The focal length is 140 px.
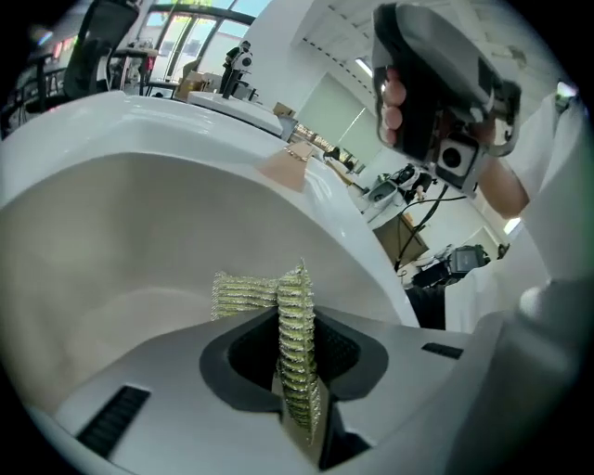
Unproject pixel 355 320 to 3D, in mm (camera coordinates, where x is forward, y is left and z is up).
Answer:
(72, -36, -49)

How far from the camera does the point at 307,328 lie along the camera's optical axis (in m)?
0.079

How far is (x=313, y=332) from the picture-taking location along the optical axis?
80 mm

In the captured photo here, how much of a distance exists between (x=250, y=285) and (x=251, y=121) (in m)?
0.602

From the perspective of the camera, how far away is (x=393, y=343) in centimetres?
4.5

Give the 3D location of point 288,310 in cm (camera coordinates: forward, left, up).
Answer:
(8.6, 0.4, -4.8)

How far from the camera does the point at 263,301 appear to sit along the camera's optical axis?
0.336 ft

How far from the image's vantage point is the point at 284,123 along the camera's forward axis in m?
2.968

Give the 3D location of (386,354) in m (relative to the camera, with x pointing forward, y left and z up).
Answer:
(0.041, -0.038, -0.048)

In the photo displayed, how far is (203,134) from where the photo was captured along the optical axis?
14.3 centimetres

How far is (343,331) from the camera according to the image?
62 mm

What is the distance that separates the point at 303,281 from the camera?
0.096 metres

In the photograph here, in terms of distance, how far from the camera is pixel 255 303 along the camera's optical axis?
103mm

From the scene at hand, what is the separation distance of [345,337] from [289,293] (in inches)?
1.84
